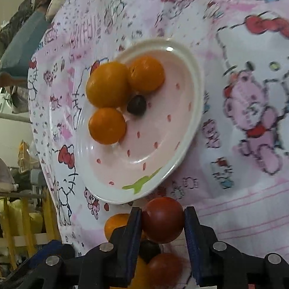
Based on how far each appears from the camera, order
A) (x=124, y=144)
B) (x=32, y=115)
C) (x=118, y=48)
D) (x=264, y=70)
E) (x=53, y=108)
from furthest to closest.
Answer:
(x=32, y=115)
(x=53, y=108)
(x=118, y=48)
(x=124, y=144)
(x=264, y=70)

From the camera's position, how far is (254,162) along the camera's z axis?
0.113 metres

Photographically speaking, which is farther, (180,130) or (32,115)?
(32,115)

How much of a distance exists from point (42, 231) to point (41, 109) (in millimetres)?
1539

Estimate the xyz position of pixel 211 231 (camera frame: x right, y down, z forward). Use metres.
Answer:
(0.035, 0.046, 0.085)

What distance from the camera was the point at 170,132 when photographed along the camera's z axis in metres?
0.179

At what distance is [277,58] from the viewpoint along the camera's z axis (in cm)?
10.1

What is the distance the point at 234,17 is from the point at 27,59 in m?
0.534

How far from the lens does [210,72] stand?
0.152 m

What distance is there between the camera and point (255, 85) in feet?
0.370

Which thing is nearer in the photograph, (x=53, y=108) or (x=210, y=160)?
(x=210, y=160)

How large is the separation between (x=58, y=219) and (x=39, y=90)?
327mm

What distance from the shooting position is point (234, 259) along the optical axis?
5.7 cm

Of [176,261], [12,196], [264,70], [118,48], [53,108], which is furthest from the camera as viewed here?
[12,196]

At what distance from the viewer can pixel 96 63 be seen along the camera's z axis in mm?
303

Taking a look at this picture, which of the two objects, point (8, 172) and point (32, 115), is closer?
point (32, 115)

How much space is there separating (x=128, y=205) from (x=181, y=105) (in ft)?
0.398

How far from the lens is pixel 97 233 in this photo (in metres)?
0.218

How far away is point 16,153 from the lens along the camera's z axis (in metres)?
2.000

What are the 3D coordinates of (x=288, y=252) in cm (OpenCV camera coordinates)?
(9.4, 6.9, 7.6)

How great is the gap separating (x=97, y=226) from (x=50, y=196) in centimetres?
133.8

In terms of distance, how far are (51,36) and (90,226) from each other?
49.9 centimetres

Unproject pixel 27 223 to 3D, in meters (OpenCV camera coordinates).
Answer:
(-1.041, 0.640, 1.253)
